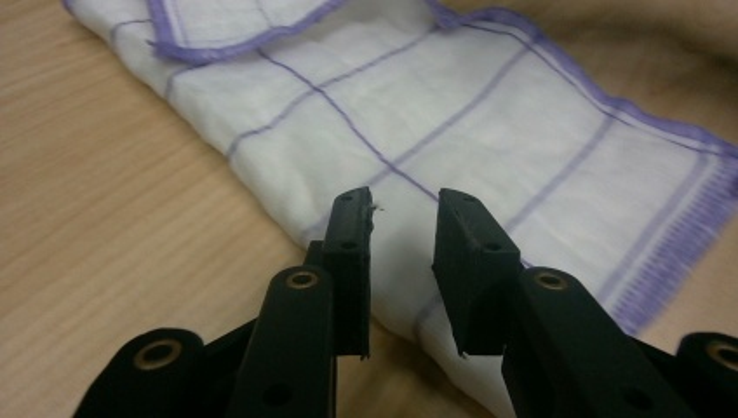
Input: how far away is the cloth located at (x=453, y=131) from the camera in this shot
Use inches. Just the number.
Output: 6.1
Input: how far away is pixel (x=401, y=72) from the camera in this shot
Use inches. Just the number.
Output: 6.9
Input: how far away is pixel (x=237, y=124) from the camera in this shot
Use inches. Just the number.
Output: 6.0
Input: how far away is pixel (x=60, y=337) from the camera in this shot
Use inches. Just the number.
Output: 4.3
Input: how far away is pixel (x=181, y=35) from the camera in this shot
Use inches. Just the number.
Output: 6.8
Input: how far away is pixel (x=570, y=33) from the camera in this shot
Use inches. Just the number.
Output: 7.7
